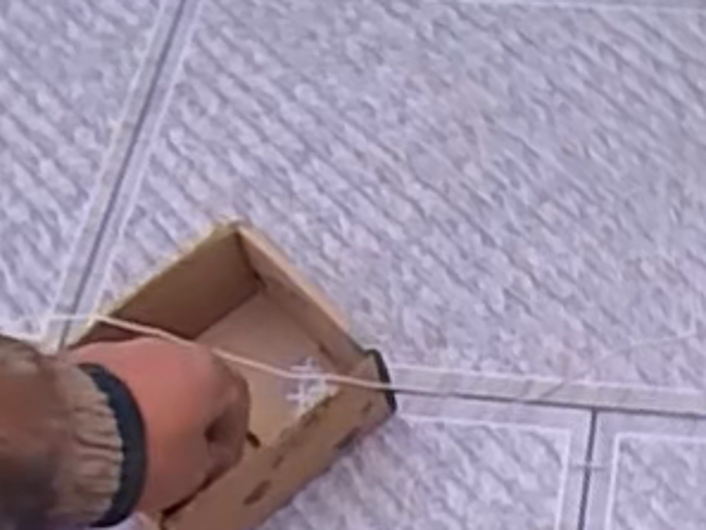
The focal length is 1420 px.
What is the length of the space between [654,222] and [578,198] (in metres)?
0.047

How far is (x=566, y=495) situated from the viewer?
0.701 metres

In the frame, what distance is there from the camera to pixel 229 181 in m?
0.838

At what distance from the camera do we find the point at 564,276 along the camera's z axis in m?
0.770

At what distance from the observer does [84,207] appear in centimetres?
83.9

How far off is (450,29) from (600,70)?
0.317ft

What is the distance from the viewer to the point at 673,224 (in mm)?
778

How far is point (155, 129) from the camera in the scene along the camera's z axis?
0.859 metres

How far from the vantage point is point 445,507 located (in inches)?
27.84

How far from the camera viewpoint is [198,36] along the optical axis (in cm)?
89.5

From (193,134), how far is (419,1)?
16.4cm

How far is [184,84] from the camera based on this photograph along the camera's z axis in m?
0.878

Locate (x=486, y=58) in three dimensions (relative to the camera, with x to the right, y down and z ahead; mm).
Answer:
(81, -125, 856)

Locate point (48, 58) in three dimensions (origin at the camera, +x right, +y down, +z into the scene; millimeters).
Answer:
(-188, -129, 908)

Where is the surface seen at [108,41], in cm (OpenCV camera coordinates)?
(-15.1, -13.9, 90.5)
